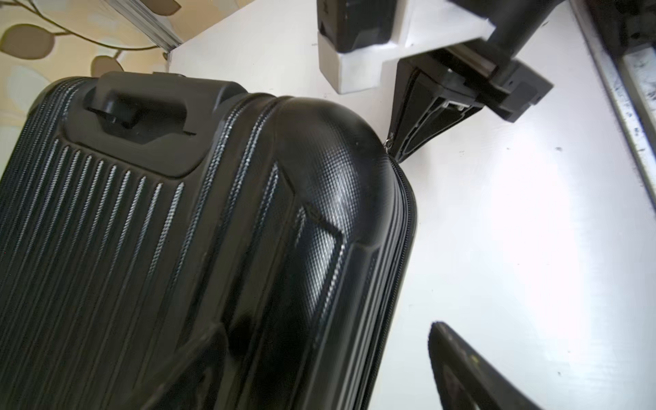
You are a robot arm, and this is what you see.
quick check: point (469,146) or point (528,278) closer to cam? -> point (528,278)
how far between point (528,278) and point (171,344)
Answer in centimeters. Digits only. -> 29.9
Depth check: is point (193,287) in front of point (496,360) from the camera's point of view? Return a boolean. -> true
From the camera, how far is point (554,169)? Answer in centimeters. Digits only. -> 23.6
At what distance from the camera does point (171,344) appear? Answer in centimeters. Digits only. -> 10.9
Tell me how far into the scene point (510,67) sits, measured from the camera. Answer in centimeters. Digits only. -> 12.9
